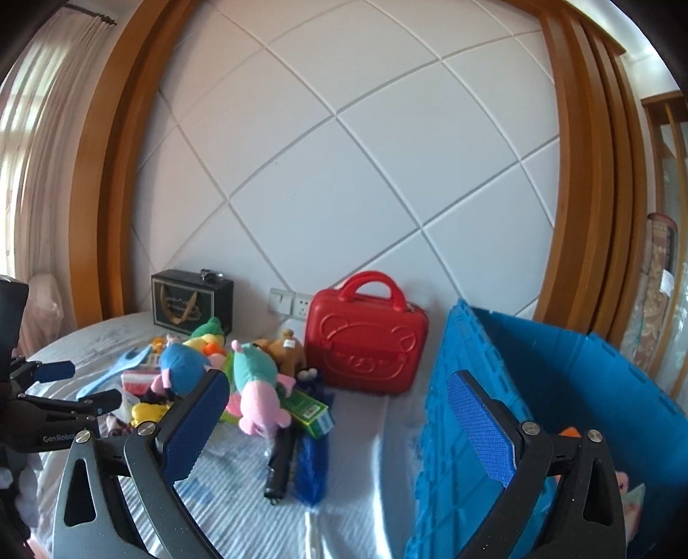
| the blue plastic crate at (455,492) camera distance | 0.176 m |
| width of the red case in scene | 0.282 m |
